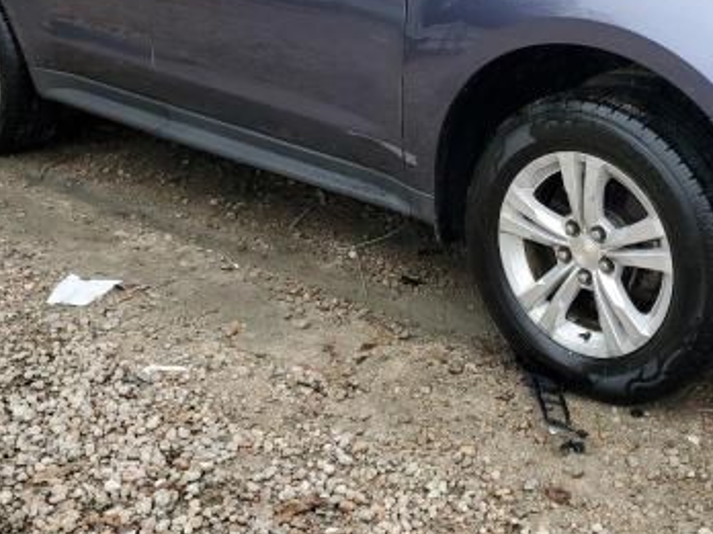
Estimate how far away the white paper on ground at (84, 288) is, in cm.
331.8
